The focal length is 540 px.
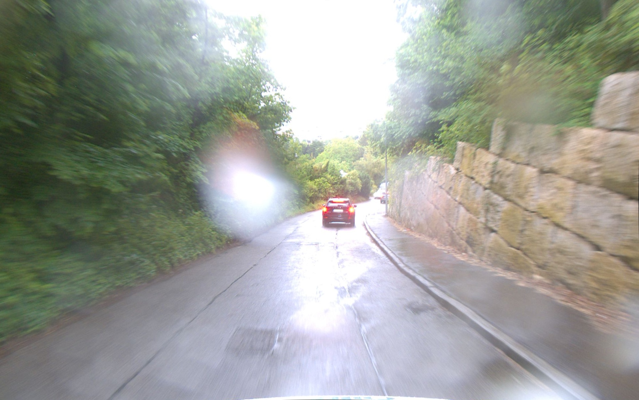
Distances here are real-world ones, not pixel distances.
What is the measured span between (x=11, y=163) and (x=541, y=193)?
810 centimetres

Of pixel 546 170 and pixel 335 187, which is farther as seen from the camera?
pixel 335 187

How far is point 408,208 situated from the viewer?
80.5 feet

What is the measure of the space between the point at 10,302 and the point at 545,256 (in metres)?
7.36

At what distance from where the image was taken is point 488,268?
10368 millimetres

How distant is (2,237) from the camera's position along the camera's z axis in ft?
21.7

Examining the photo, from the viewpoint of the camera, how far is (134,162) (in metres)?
8.40

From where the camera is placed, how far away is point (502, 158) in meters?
10.9

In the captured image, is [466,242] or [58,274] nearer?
[58,274]

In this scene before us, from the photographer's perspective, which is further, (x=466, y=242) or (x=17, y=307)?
(x=466, y=242)

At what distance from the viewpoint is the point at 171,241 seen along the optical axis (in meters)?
11.1

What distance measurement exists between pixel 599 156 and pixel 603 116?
0.52m

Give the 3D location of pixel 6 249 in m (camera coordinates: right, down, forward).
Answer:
(-3.64, 0.57, 6.16)

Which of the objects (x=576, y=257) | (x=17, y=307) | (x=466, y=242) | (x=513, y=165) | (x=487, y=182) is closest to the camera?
(x=17, y=307)

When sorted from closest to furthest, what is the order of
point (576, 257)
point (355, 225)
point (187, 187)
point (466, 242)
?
1. point (576, 257)
2. point (466, 242)
3. point (187, 187)
4. point (355, 225)

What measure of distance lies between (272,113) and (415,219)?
9.03m

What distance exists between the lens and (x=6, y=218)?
696 cm

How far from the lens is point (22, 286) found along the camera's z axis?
6.03 m

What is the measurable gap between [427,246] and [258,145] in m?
13.1

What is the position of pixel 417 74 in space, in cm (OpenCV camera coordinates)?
(386, -488, 2248)

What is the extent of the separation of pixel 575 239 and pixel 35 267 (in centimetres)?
715

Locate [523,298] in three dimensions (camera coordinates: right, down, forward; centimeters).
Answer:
(270, 132, 731)

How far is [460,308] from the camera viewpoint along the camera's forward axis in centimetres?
730
